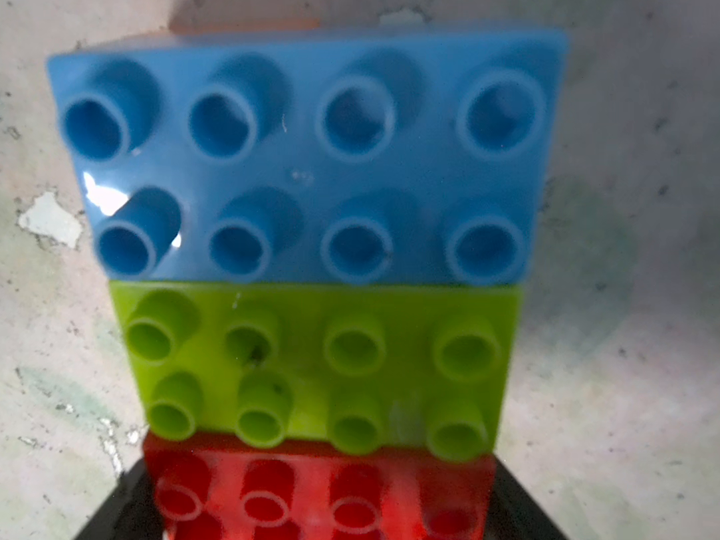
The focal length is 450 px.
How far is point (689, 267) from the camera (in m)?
0.10
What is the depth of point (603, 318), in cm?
10.6
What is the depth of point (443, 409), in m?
0.07
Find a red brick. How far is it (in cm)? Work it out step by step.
Position in the image: (324, 516)
Edge pixels: (155, 498), (483, 525)
Apparent size = sqrt((483 - 155)^2 + (525 - 498)^2) = 329 px
Real size: about 5.9 cm
Distance from the camera = focal length * real size / apparent size = 450 * 5.9 / 329 = 8.1 cm
